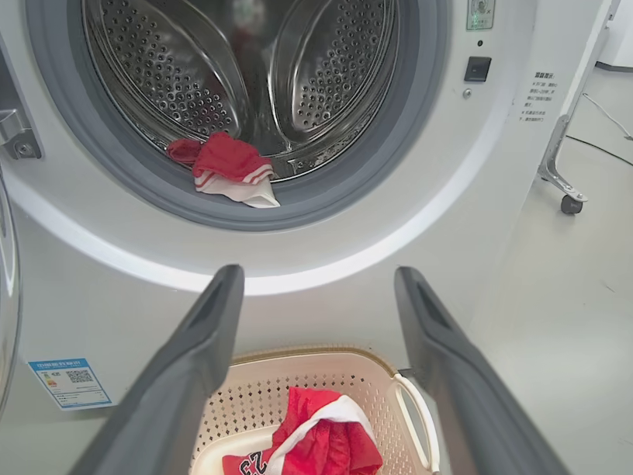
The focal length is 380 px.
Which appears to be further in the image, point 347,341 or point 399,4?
point 347,341

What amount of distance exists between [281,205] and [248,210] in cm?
3.2

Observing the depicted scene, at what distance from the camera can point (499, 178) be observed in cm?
35.2

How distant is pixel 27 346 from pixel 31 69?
28.6cm

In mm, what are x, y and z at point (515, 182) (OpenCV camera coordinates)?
(193, -52, 358)

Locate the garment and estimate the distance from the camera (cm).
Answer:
(230, 168), 38.5 cm

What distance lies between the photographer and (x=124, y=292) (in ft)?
1.201

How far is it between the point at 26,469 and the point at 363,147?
53.0cm

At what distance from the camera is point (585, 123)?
1498 millimetres

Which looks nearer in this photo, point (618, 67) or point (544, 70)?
point (544, 70)

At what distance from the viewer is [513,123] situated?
317mm

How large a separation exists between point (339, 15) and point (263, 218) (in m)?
0.344

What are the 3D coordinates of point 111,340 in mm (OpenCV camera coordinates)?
(-215, 109, 404)

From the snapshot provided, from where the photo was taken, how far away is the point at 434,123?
1.068 ft

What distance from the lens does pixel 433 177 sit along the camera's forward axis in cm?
35.8

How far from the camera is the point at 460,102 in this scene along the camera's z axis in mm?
316

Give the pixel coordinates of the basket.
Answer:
[295,377]

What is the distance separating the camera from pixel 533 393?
0.549m

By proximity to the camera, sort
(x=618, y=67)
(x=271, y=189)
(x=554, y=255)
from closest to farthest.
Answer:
(x=271, y=189)
(x=554, y=255)
(x=618, y=67)
